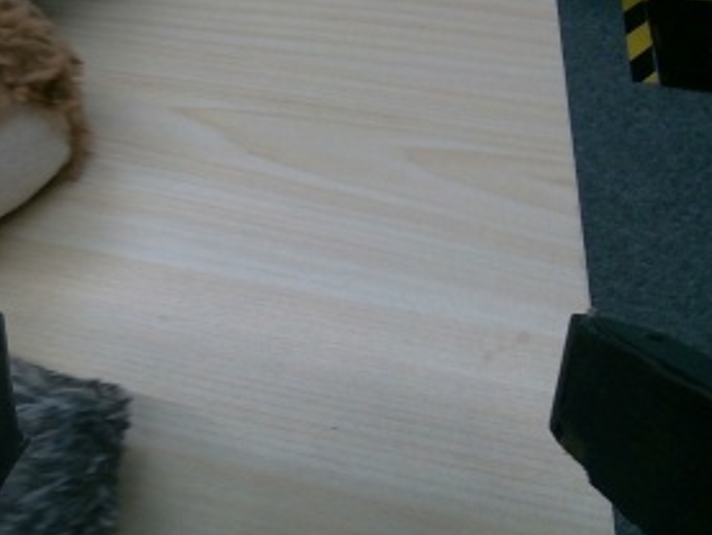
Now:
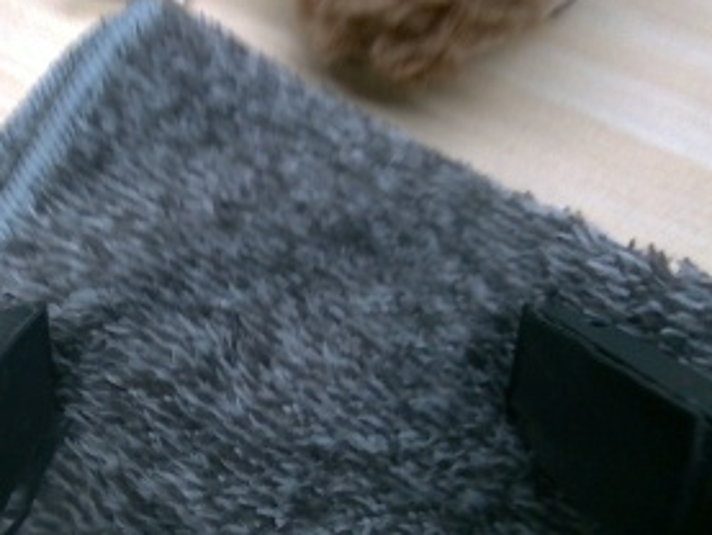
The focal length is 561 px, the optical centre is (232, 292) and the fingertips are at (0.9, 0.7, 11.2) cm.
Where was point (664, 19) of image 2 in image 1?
[155, 166]
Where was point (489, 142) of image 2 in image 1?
[9, 289]
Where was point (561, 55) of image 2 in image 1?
[81, 210]
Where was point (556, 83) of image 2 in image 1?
[74, 232]
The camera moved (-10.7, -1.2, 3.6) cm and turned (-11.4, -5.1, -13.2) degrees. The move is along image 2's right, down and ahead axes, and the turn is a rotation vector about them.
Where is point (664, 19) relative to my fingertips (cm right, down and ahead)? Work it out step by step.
In image 1: (155, 166)
Lens distortion: small
Without the rotation = (155, 166) rotated by (11.4, 5.1, 13.2) degrees = (248, 34)
Disparity in x = 248 - 664 = -416 px
Pixels from centre = 248 - 232 = 16 px
Depth = (focal length × move right - pixels from centre × move ahead) / disparity = (561 × (-10.7) - 16 × 3.6) / (-416) = (-6002.7 - 57.6) / (-416) = -6060.3 / (-416) = 14.6 cm
Right of the camera ≈ 11.4 cm
Down from the camera ≈ -7.2 cm
From the fingertips = (right, down, depth) - fingertips = (11.4, -7.2, 14.6) - (0.9, 0.7, 11.2) = (10.5, -7.9, 3.4) cm
Between the fingers? no
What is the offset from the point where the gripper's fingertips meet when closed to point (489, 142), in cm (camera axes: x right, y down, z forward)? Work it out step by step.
In image 1: (9, 289)
Lens distortion: small
Without the rotation = (9, 289) rotated by (11.4, 5.1, 13.2) degrees = (78, 133)
Disparity in x = 78 - 489 = -411 px
Pixels from centre = 78 - 232 = -154 px
Depth = (focal length × move right - pixels from centre × move ahead) / disparity = (561 × (-10.7) - (-154) × 3.6) / (-411) = (-6002.7 - (-554.4)) / (-411) = -5448.3 / (-411) = 13.3 cm
Right of the camera = (x - centre x) × depth / focal length = (489 - 232) × 13.3 / 561 = 6.1 cm
Down from the camera = (y - centre y) × depth / focal length = (142 - 292) × 13.3 / 561 = -3.6 cm
From the fingertips = (right, down, depth) - fingertips = (6.1, -3.6, 13.3) - (0.9, 0.7, 11.2) = (5.2, -4.3, 2.1) cm
Between the fingers? no
